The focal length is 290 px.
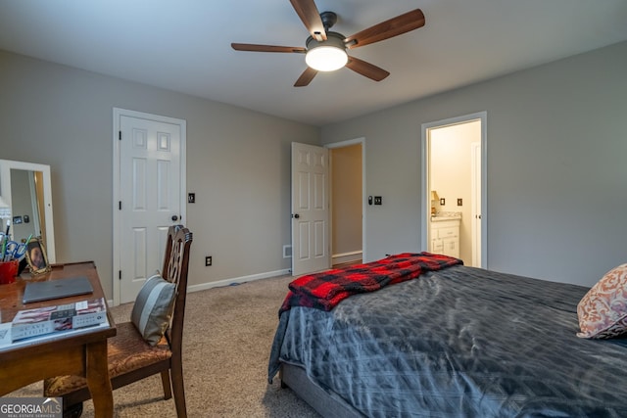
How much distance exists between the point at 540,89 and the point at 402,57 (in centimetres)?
141

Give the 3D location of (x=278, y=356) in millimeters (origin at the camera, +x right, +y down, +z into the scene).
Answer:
(-200, 853, 1675)

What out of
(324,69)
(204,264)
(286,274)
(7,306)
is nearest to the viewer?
(7,306)

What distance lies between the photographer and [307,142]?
16.0 ft

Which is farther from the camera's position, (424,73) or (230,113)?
(230,113)

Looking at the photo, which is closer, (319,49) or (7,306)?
(7,306)

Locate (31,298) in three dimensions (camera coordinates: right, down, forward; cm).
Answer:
(-105, 33, 109)

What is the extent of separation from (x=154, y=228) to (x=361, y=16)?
299 cm

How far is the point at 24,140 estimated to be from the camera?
2.65m

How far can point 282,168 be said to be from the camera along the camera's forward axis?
450cm

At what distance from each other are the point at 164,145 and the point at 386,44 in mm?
2631

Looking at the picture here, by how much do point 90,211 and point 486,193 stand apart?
4.17m

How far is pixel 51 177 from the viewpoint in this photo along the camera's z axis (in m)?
2.77

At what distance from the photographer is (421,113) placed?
366 centimetres

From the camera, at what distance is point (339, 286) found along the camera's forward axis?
153 centimetres

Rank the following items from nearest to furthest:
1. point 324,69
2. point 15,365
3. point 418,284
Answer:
1. point 15,365
2. point 418,284
3. point 324,69

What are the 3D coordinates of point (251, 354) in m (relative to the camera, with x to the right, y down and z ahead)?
(-0.46, 1.08, 2.15)

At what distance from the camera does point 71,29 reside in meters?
2.23

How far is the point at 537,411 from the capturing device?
77 cm

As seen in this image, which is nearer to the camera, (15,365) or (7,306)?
(15,365)

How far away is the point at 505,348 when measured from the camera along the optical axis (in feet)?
3.29

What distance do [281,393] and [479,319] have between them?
1188 mm

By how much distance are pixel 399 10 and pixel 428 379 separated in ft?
7.27
